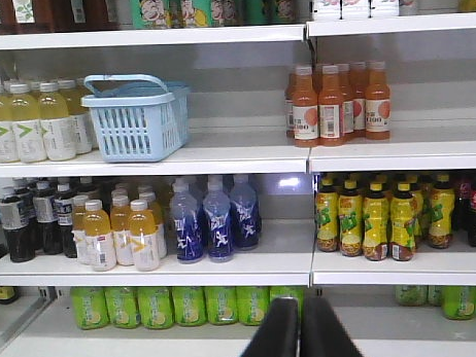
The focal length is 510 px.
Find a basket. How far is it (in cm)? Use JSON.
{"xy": [139, 116], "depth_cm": 116.1}
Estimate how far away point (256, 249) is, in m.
1.278
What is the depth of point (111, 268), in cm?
120.9
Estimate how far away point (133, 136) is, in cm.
114.5
